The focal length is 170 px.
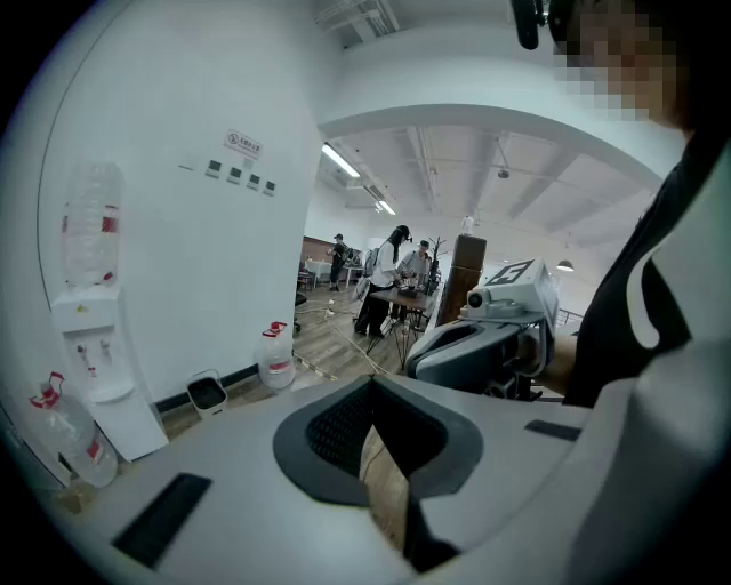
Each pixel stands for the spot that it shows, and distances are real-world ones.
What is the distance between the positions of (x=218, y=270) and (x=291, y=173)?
2.961 ft

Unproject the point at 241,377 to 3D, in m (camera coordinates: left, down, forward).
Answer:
(1.016, 0.692, 1.126)

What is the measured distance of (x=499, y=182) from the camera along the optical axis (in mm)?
3181

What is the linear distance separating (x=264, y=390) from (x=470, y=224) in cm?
186.5

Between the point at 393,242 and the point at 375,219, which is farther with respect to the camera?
the point at 375,219

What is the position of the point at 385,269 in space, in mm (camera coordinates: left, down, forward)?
(-240, -309, 2311)

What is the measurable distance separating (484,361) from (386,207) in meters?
5.783

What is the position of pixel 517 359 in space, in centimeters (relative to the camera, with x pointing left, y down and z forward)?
(-11.3, 5.1, 10.1)

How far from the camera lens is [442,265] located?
4.857m

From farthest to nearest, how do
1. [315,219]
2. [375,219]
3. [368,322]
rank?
[375,219], [315,219], [368,322]

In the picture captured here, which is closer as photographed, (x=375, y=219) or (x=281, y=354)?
(x=281, y=354)

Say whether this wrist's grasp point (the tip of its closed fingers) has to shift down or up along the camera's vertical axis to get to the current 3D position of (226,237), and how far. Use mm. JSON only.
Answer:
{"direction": "up", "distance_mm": 394}

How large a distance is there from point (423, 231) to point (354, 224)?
2.310 m

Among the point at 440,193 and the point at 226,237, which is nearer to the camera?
the point at 226,237

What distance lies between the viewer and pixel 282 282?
1361 millimetres

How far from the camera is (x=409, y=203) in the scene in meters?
5.532

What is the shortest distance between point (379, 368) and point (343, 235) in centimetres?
460.7

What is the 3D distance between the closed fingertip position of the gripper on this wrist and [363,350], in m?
2.101

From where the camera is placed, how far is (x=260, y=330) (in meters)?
1.253

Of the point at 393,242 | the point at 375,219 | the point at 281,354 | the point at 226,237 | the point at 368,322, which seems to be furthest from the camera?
the point at 375,219

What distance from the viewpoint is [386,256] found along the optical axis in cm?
229.4

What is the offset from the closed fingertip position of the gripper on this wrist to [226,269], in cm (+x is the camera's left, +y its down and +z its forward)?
(90.9, -20.0, 81.1)

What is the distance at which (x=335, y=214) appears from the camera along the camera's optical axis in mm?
4935

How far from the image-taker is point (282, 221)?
1210 millimetres

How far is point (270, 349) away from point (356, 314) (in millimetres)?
2302

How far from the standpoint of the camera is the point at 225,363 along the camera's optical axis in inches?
39.34

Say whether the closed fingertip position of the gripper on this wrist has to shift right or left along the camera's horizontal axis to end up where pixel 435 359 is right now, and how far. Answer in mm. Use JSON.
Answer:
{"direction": "right", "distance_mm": 39}
